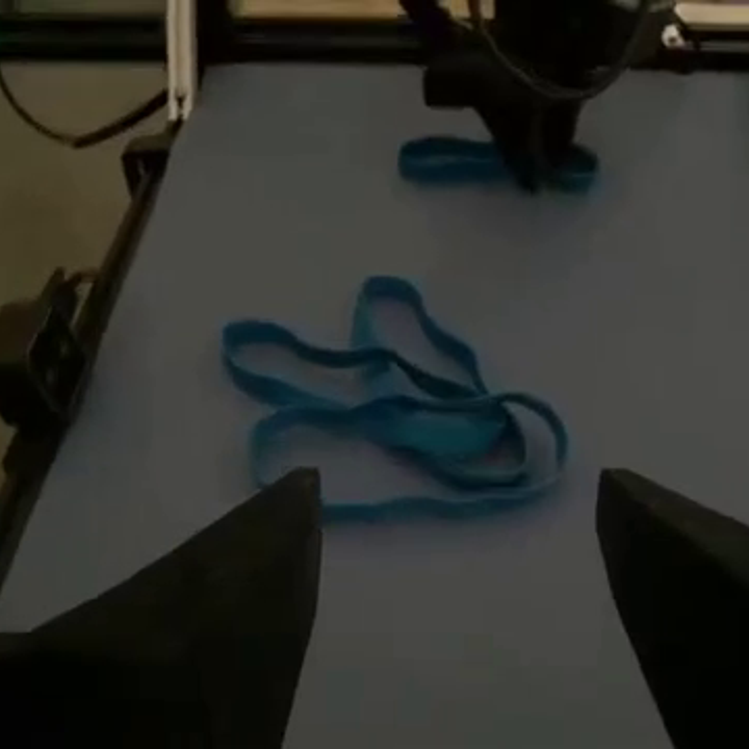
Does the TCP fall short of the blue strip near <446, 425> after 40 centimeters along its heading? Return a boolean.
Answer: False
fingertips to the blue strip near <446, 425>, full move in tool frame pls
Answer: Right by 1.0 centimeters, down by 7.9 centimeters and forward by 20.0 centimeters
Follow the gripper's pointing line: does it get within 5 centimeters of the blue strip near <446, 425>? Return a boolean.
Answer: False
